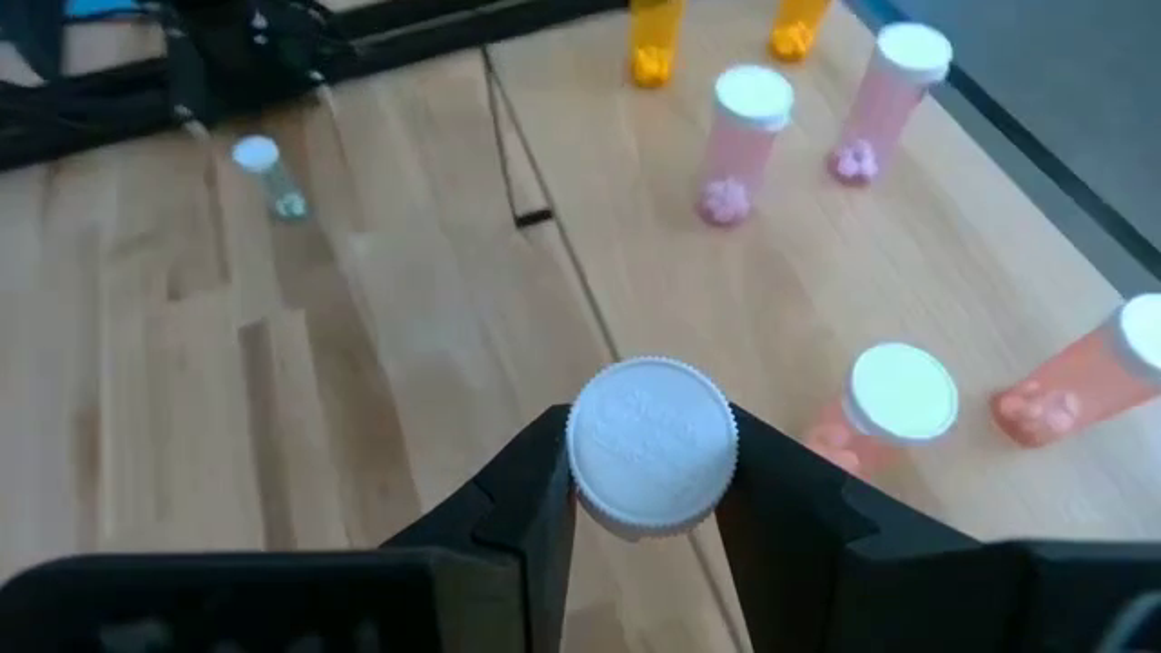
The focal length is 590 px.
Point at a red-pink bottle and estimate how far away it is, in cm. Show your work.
Pixel: (652, 447)
Edges: (642, 357), (663, 536)
Size in the image = sqrt((663 - 642)^2 + (536 - 357)^2) = 180 px
Actual size: about 2.7 cm
Distance from the camera = focal length * actual size / size in the image = 590 * 2.7 / 180 = 8.8 cm
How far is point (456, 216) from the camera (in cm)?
44.0
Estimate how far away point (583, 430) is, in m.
0.09
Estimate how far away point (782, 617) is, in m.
0.07
